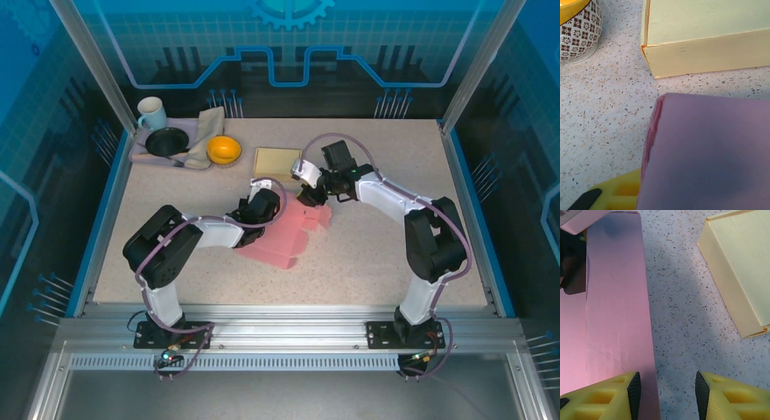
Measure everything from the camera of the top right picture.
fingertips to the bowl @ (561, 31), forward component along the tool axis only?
Approx. 103 mm.
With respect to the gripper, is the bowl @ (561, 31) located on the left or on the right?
Left.
